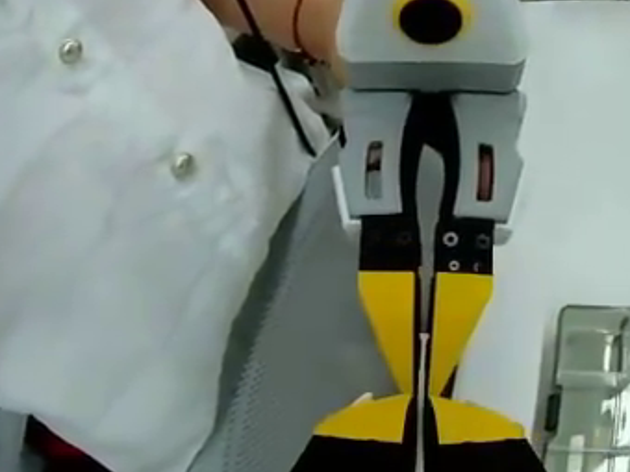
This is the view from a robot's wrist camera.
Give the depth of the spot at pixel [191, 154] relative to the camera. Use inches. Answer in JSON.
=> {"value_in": 7.7}
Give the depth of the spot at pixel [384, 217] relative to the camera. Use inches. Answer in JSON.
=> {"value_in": 5.8}
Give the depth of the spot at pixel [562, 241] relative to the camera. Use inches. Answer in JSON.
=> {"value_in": 12.3}
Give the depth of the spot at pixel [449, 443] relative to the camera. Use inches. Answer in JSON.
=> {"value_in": 3.1}
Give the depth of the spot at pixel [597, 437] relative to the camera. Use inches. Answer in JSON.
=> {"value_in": 8.3}
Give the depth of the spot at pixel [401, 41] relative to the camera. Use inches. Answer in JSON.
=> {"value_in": 5.2}
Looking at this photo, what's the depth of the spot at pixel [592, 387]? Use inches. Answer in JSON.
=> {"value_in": 9.2}
